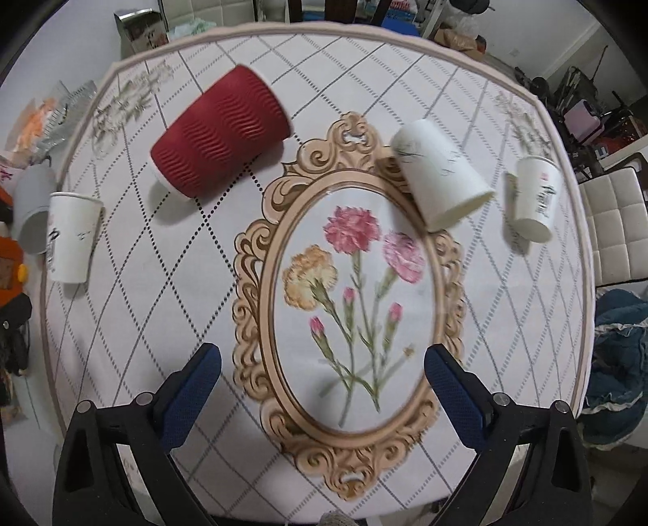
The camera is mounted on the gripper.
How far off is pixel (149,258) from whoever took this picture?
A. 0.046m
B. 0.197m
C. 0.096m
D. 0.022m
B. 0.197m
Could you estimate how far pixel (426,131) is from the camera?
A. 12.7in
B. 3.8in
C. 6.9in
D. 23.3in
C. 6.9in
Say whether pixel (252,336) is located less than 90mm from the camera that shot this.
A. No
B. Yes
A. No
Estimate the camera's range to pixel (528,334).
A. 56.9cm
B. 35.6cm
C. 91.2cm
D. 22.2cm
D. 22.2cm
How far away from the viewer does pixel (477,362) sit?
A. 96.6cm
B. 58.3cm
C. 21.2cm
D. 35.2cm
C. 21.2cm
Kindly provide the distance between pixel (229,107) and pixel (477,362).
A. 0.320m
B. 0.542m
A. 0.320m
